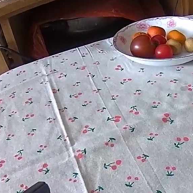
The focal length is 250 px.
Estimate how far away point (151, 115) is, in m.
0.314
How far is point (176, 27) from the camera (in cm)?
46.7
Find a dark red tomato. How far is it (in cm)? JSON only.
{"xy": [141, 45], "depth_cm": 38.3}
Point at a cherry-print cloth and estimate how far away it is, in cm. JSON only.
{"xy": [162, 129], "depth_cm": 29.3}
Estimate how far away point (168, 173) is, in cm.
24.5
